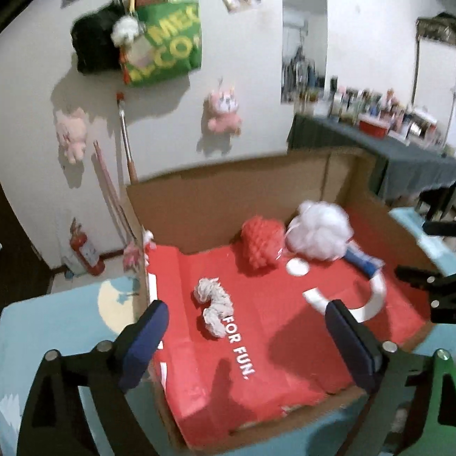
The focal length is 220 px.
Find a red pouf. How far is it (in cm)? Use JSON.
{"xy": [262, 235], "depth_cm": 27.7}
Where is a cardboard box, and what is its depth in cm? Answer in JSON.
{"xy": [198, 209], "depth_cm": 27.2}
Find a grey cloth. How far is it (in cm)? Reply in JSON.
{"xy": [404, 170], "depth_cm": 64.2}
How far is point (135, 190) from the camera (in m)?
0.222
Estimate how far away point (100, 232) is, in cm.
110.5
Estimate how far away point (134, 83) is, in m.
0.578
